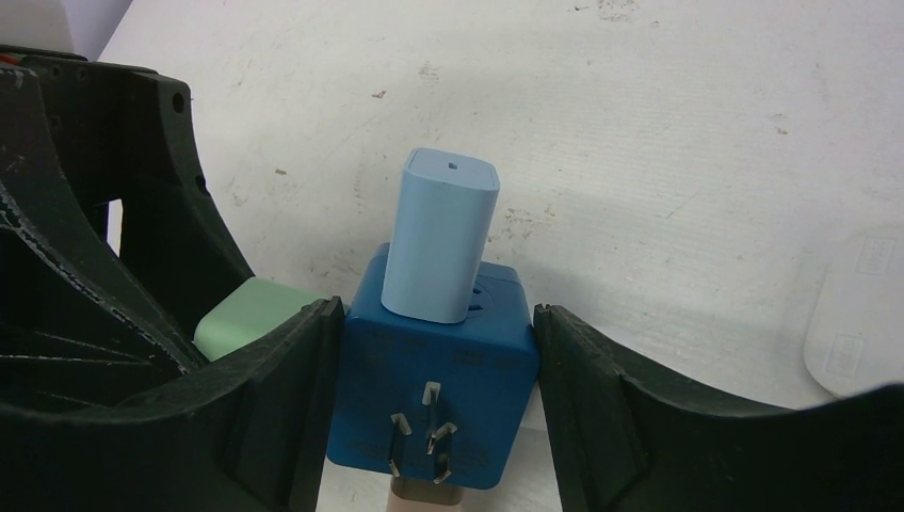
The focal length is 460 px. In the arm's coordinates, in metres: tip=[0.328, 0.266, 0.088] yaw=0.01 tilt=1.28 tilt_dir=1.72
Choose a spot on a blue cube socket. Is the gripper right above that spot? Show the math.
Blue cube socket: pixel (434, 386)
Where the gripper would land: (439, 312)
Error right in the picture ≈ 0.001 m
Error up in the picture ≈ -0.024 m
Picture right, in the arm's axes = (cos(yaw), sin(yaw)) = (cos(0.01), sin(0.01)) = (1.000, 0.010)
Picture up, in the arm's axes = (-sin(yaw), cos(yaw)) = (-0.010, 1.000)
Move = error right × picture right + error up × picture up = 0.001 × (1.000, 0.010) + (-0.024) × (-0.010, 1.000) = (0.001, -0.024) m
Goal = tip + move = (0.328, 0.266) + (0.001, -0.024) = (0.329, 0.242) m
Length of the move = √(0.001² + (-0.024)²) = 0.024 m
Lined up (within 0.02 m)? 0.024 ≥ 0.02, so no
